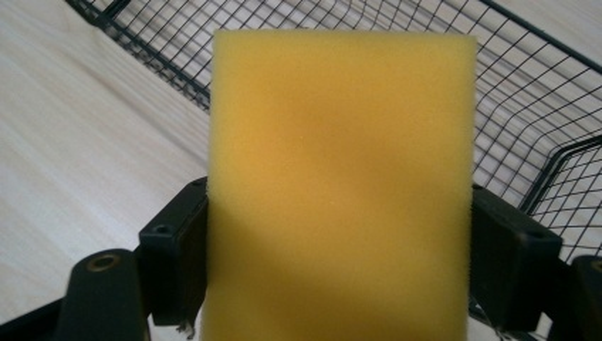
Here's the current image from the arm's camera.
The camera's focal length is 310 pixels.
Work out how far point (242,112) is from the camera's viewpoint. (Unit: cm) No need to be exact.
Point (242,112) lies at roughly 7 cm from the camera.
What's the z-distance of point (494,317) from the camera? (Unit: cm) No need to be exact.
The picture puts point (494,317) at a depth of 7 cm.
What's the range from the camera to the yellow sponge at (341,185)? (Unit: cm) No need to be exact.
The yellow sponge at (341,185) has a depth from the camera of 7 cm.
Need the closer of point (518,218) and point (483,149) to the camera.
Of point (518,218) and point (483,149), the lower depth value goes to point (518,218).
Tell me which of point (503,83) and point (199,273) is more distant from the lens.
Depth comparison of point (503,83) and point (199,273): the farther is point (503,83).
Tell me the distance between the yellow sponge at (341,185) and point (494,317). (Unit: cm) No need to be exact.
The distance separating the yellow sponge at (341,185) and point (494,317) is roughly 5 cm.
Tell me how far into the scene point (80,175) sits, measured from the camera. (Unit: cm) No need to be exact.
Looking through the camera, point (80,175) is about 23 cm away.
Taking depth into account, what's the distance between point (242,112) and point (503,83)? (Unit: cm) No need to be exact.
Measured in 3D, the distance from point (242,112) to point (503,83) is 25 cm.
